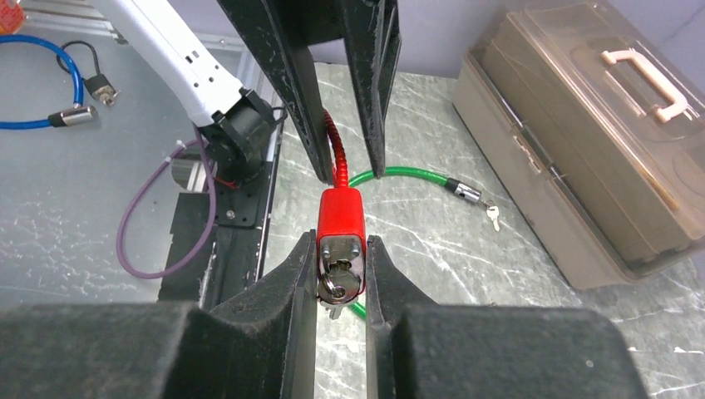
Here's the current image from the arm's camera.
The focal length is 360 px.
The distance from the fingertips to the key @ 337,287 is 2.9cm.
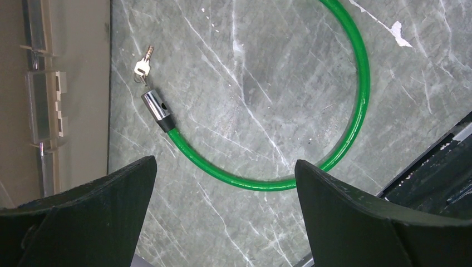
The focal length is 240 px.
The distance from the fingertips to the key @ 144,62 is 23.6cm.
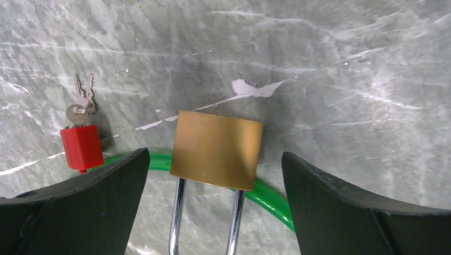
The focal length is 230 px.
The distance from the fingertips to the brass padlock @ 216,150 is 0.5cm.
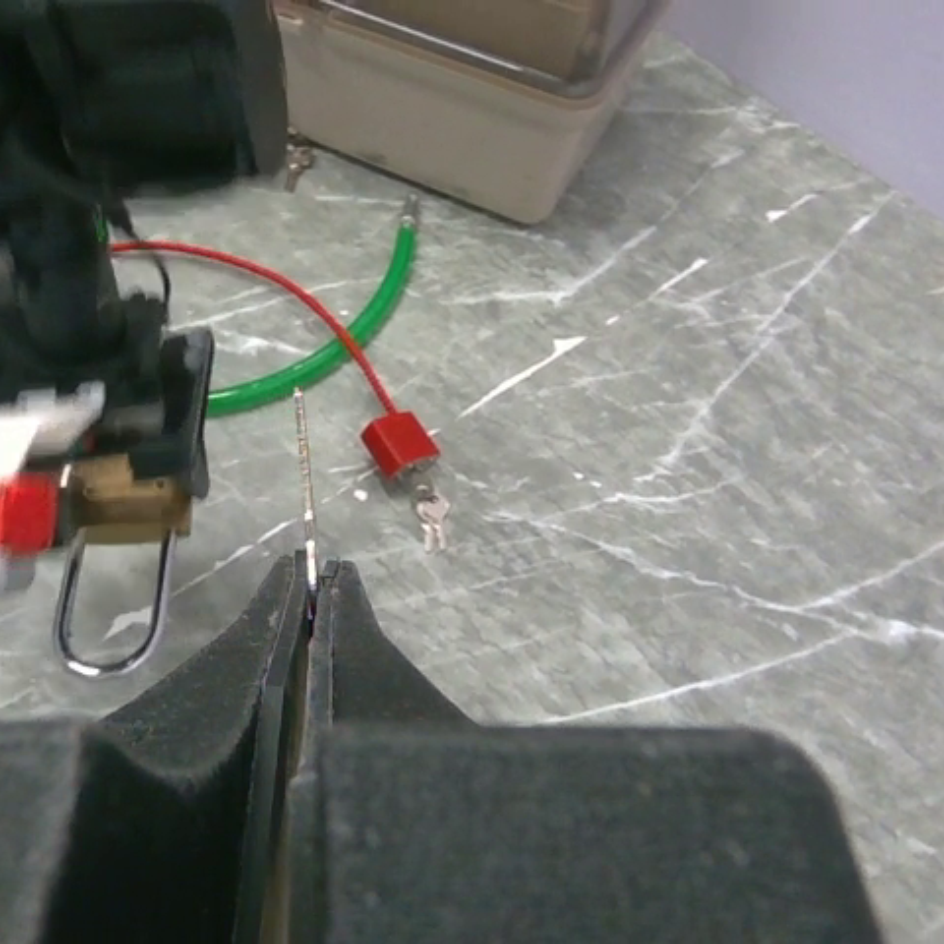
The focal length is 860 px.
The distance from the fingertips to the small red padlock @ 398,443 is 31.0cm.
